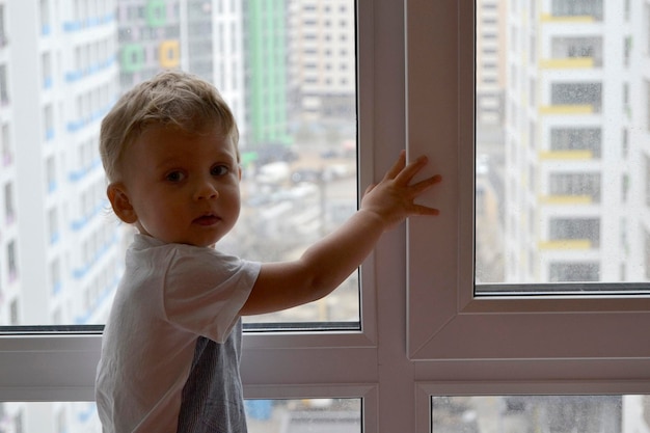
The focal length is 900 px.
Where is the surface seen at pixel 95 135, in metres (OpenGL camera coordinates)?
(-0.35, 0.12, -1.38)

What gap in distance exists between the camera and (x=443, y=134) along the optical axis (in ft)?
4.20

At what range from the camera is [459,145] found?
50.7 inches

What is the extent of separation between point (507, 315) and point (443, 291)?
0.10 m

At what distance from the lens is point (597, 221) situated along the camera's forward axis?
1334mm

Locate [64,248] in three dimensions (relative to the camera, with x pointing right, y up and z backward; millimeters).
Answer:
(-406, -50, -1399)

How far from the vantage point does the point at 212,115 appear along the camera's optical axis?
1176mm

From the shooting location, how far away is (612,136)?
1311 millimetres

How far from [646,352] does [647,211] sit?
8.2 inches

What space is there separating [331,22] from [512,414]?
2.19 feet

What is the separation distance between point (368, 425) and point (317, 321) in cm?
18

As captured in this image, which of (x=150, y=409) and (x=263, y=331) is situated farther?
(x=263, y=331)

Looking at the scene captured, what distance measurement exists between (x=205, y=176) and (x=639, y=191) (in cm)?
64

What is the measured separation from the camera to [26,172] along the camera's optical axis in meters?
1.38

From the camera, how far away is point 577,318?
4.36 feet

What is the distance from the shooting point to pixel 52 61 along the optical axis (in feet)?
4.43

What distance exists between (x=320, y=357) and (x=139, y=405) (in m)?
0.31

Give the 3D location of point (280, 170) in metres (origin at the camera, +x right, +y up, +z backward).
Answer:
(-0.07, 0.07, -1.36)

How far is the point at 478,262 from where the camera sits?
1.36 meters
